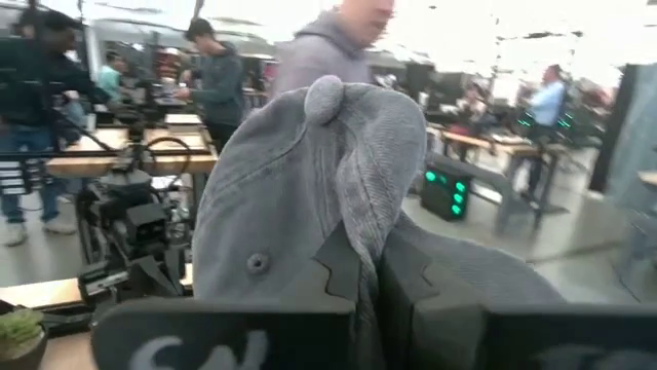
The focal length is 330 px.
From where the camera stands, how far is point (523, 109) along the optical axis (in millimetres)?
3715

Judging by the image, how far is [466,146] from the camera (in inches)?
148.47

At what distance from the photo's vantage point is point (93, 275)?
44.8 centimetres

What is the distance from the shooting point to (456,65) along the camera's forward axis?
427.6 centimetres

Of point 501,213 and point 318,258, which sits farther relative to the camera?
point 501,213

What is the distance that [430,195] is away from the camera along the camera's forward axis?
3.711 metres

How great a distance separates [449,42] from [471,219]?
7.433 feet

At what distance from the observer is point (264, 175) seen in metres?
0.116

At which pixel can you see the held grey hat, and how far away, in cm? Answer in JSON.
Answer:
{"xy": [307, 195], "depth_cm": 11.4}

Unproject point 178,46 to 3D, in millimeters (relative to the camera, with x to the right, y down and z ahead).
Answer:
(-1592, -1450, 3518)

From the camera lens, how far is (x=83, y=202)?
2.402ft

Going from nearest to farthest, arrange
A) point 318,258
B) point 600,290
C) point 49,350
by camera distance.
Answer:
point 318,258 < point 49,350 < point 600,290

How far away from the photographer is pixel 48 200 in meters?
2.020

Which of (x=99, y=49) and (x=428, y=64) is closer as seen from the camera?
(x=99, y=49)

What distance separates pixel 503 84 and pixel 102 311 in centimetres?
458.6

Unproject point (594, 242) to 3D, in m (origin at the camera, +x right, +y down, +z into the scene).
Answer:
(2.527, 0.546, 3.165)

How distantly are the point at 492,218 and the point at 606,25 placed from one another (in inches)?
96.56

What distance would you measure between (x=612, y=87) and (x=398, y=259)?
4967mm
